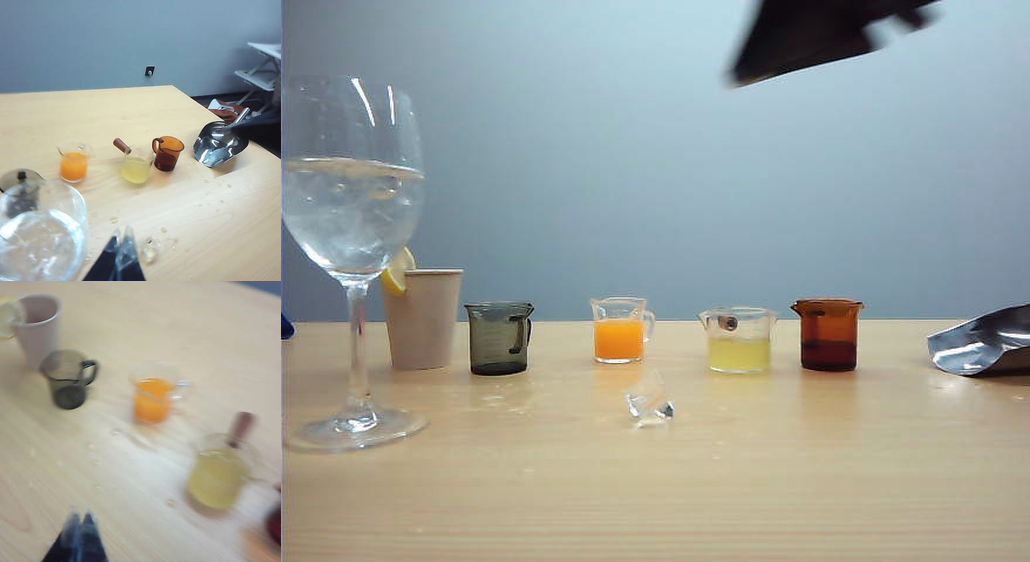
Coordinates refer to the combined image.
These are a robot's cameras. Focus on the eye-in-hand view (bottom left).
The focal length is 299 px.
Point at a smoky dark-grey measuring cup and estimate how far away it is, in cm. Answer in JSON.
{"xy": [69, 380], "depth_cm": 36.9}
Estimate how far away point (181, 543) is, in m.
0.301
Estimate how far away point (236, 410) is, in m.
0.402
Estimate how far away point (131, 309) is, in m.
0.553
